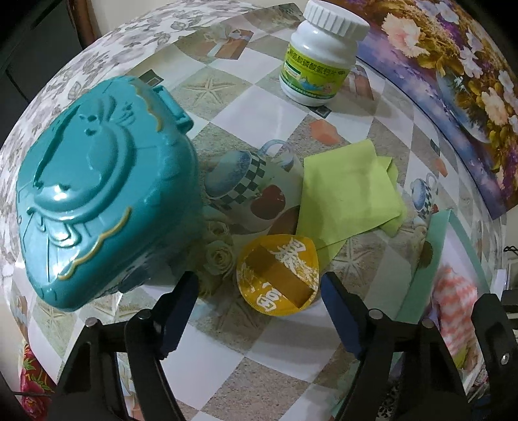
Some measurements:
With the gripper camera view in mind, would the round yellow packet seen at <294, 252> be wider than 9 centimetres? Answer in JSON. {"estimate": false}
To land on the white pill bottle seen at <324, 57>, should the round yellow packet seen at <294, 252> move up or down on screen? Answer in JSON. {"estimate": "up"}
the spot where the white pill bottle seen at <324, 57> is: what camera-relative move (left/right, up/down, forward/back) gets the lime-green cloth seen at <349, 196> there? I need it in cm. Count right and up and forward as positive. Answer in JSON. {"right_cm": -2.2, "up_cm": 10.5, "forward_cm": -3.8}
